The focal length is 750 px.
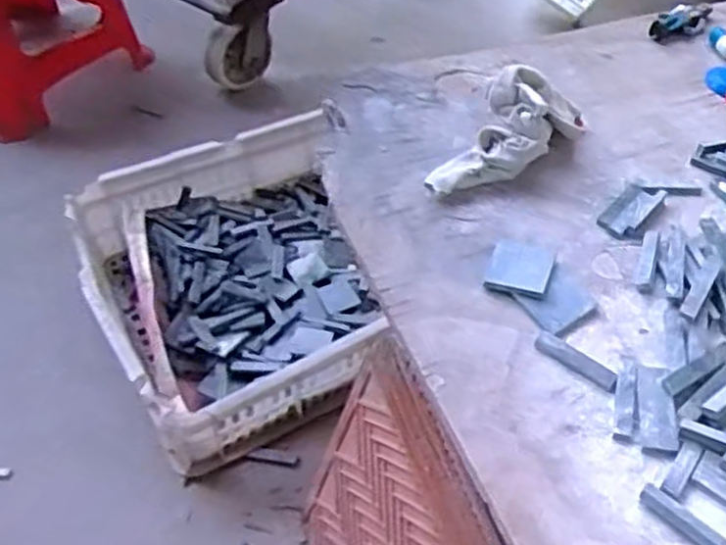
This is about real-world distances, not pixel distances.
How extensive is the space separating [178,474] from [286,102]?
2.355 feet

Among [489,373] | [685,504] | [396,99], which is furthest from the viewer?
[396,99]

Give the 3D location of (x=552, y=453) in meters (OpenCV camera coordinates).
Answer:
(0.130, 0.123, 0.510)

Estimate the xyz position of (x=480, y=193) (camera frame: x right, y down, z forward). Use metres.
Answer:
(0.105, -0.069, 0.650)

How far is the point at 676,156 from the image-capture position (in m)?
0.692

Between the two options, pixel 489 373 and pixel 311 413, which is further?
pixel 311 413

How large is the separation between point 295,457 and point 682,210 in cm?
61.7

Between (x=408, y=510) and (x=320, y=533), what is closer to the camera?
(x=408, y=510)

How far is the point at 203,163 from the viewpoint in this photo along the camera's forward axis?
116.3 centimetres

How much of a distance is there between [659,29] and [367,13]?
856 mm

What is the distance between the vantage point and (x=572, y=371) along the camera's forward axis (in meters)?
0.542

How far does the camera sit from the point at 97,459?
1052 millimetres

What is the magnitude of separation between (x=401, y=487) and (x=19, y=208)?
75.4 cm

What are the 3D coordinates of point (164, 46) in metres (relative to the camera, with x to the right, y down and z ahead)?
(-0.324, -0.391, 1.369)

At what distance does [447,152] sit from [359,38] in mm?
926

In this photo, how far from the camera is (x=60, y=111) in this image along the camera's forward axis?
4.221ft

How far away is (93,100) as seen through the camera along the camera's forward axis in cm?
130.2

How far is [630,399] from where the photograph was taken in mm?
521

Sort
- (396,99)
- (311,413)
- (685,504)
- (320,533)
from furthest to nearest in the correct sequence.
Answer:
1. (311,413)
2. (320,533)
3. (396,99)
4. (685,504)

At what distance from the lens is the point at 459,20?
5.381ft

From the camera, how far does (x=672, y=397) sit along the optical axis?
1.695ft

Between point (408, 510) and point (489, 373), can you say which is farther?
point (408, 510)

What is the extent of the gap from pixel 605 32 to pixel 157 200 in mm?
661
